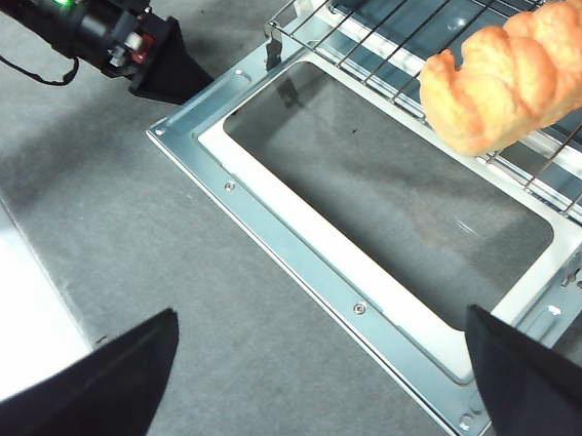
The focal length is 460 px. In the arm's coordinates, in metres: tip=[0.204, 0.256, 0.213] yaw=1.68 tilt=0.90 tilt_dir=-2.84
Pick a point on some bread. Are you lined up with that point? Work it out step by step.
Bread: pixel (529, 64)
Spot straight below the gripper: (390, 406)
Error right in the picture ≈ 0.086 m
Error up in the picture ≈ 0.133 m
Picture right, in the arm's axes = (cos(yaw), sin(yaw)) = (cos(1.68), sin(1.68)) = (-0.109, 0.994)
Picture up, in the arm's axes = (-sin(yaw), cos(yaw)) = (-0.994, -0.109)
Move = error right * picture right + error up * picture up = 0.086 * (-0.109, 0.994) + 0.133 * (-0.994, -0.109) = (-0.142, 0.071) m
New position = tip + move = (0.204, 0.256) + (-0.142, 0.071) = (0.062, 0.327) m
Length of the move = sqrt((-0.142)^2 + 0.071^2) = 0.159 m
Lined up (within 0.02 m)? 0.159 >= 0.02, so no
